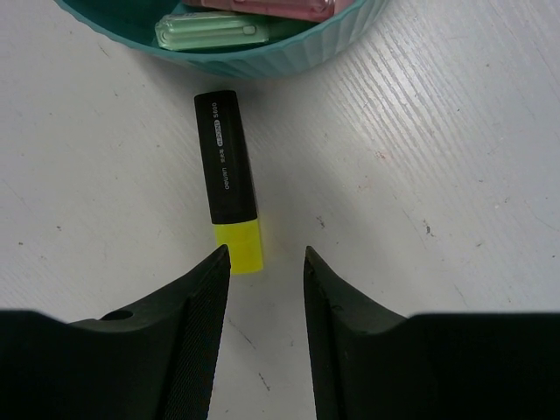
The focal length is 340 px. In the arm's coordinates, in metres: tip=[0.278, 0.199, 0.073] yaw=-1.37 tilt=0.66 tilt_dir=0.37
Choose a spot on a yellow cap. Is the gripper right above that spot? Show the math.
Yellow cap: at (242, 244)
Where the gripper would land: (283, 217)
Offset right in the picture ~ -0.022 m
Offset up in the picture ~ -0.014 m
Picture right, in the arm's axes = (cos(yaw), sin(yaw)) = (cos(-1.37), sin(-1.37)) = (0.199, -0.980)
Picture up, in the arm's axes = (-sin(yaw), cos(yaw)) = (0.980, 0.199)
Move = offset right * picture right + offset up * picture up = -0.022 * (0.199, -0.980) + (-0.014) * (0.980, 0.199) = (-0.018, 0.019) m
Goal = tip + move = (0.278, 0.199) + (-0.018, 0.019) = (0.260, 0.218) m
Length of the move = sqrt((-0.018)**2 + 0.019**2) = 0.026 m
Lined up (within 0.02 m)? 0.026 >= 0.02, so no
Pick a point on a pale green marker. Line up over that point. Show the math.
Pale green marker: at (210, 31)
Where the gripper would land: (283, 217)
Offset right in the picture ~ -0.024 m
Offset up in the picture ~ 0.091 m
Picture right, in the arm's axes = (cos(yaw), sin(yaw)) = (cos(-1.37), sin(-1.37)) = (0.199, -0.980)
Picture up, in the arm's axes = (-sin(yaw), cos(yaw)) = (0.980, 0.199)
Move = offset right * picture right + offset up * picture up = -0.024 * (0.199, -0.980) + 0.091 * (0.980, 0.199) = (0.084, 0.042) m
Goal = tip + move = (0.278, 0.199) + (0.084, 0.042) = (0.362, 0.241) m
Length of the move = sqrt(0.084**2 + 0.042**2) = 0.094 m
Lined up to begin with (within 0.02 m)? 0.094 >= 0.02, so no
